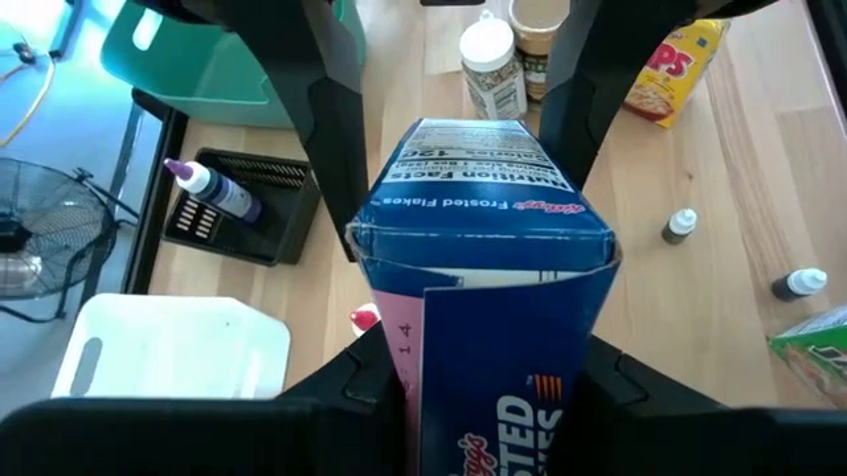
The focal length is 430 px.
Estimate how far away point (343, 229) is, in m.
0.123
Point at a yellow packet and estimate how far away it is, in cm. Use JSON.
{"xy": [678, 64], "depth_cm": 33.3}
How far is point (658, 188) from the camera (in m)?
0.385
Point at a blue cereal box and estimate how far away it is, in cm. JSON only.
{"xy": [481, 238], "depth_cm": 6.3}
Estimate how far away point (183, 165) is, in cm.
40.7
